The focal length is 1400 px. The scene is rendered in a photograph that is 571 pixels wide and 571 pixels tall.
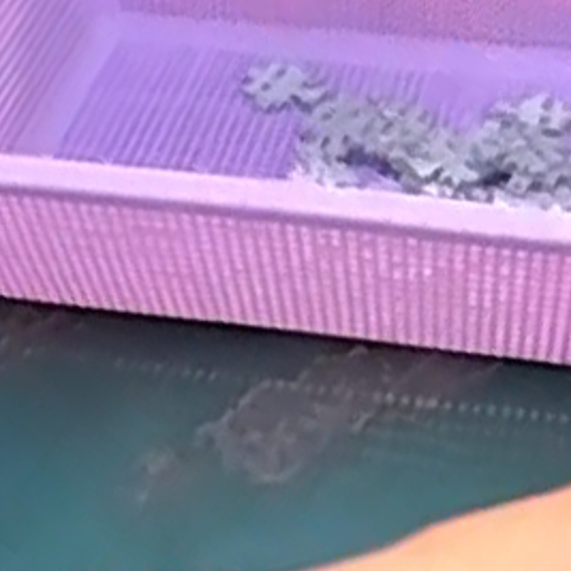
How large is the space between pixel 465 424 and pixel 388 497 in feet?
0.122

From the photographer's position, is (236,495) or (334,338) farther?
(334,338)

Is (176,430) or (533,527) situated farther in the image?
(176,430)

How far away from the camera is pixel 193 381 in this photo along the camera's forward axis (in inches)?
16.92

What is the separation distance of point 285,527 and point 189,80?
0.223 metres

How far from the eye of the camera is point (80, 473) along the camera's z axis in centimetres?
40.6

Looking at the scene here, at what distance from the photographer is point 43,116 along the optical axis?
0.521 m

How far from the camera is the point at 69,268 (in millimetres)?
431

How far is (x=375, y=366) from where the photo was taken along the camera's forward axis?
433mm

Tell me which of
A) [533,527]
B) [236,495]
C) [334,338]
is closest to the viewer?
[533,527]

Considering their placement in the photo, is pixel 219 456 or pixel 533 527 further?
pixel 219 456

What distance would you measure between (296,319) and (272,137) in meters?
0.108

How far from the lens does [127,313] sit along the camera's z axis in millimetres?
448

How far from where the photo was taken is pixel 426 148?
485mm

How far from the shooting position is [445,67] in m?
0.553

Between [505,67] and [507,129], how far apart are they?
50mm

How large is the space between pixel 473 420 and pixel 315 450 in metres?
0.048

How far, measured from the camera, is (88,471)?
0.405 m

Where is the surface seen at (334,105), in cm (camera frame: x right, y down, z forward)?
(1.8, -6.6, 51.2)

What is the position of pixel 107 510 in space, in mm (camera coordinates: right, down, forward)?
(-50, 63, 396)

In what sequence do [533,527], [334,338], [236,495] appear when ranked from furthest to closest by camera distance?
[334,338]
[236,495]
[533,527]

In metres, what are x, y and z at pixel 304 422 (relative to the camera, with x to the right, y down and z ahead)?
(0.006, 0.041, 0.419)

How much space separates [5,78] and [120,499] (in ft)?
0.585
